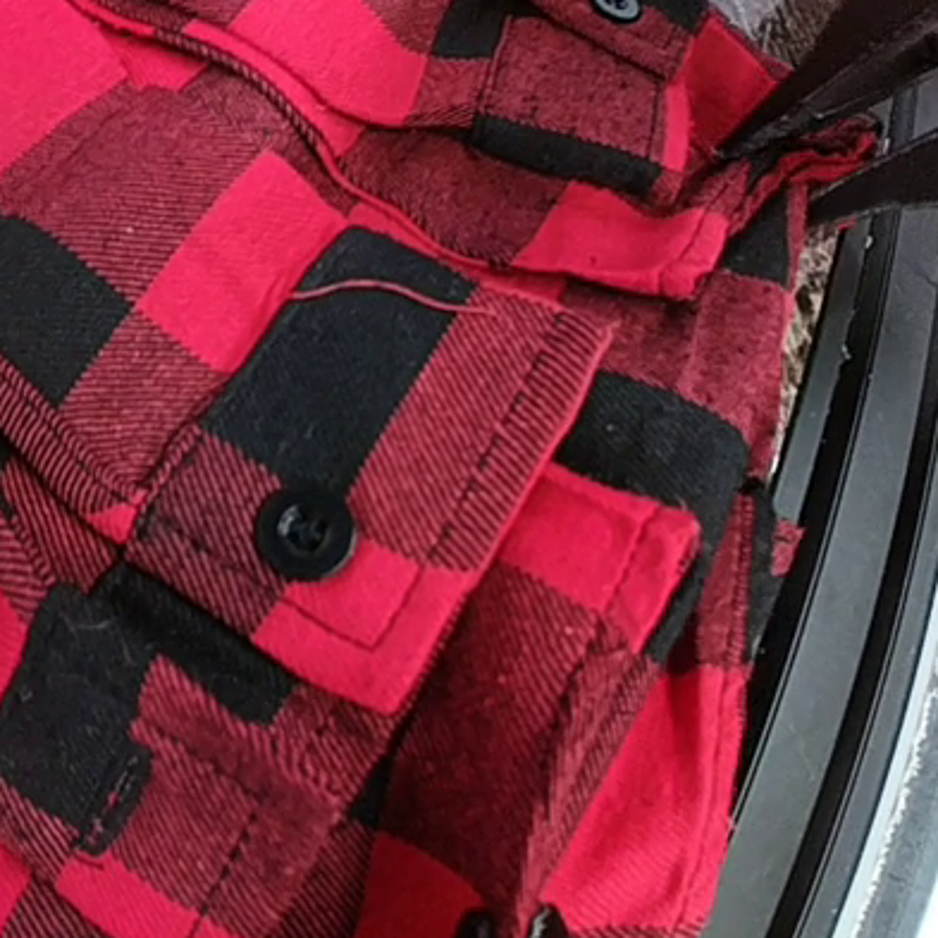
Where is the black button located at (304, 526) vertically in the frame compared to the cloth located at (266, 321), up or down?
Down
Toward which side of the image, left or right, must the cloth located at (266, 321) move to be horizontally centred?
Right
